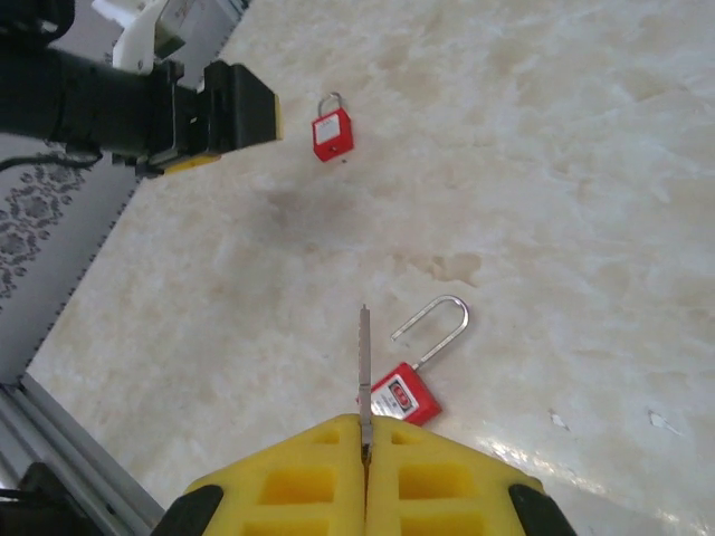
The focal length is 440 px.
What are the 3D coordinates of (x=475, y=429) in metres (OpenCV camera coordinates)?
(0.077, 0.102, 0.286)

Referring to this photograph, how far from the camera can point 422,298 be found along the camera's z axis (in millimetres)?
344

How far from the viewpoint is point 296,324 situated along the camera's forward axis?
394mm

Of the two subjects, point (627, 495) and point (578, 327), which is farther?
point (578, 327)

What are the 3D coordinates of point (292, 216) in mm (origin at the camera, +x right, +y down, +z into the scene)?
(-68, -59, 456)

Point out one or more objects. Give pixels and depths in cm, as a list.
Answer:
- table (559,168): 33.5 cm

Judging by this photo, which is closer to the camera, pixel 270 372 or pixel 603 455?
pixel 603 455

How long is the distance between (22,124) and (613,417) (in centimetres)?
37.9

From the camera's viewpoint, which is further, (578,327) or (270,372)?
(270,372)

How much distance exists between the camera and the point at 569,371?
0.274 m

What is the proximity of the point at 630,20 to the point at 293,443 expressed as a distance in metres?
0.439

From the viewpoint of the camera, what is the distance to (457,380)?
1.001ft

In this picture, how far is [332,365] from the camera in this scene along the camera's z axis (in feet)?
1.174

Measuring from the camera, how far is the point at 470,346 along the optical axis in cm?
31.1

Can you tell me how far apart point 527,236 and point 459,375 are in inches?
4.51

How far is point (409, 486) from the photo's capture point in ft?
0.237

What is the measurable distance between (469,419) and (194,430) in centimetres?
25.1

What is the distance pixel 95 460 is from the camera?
447 mm
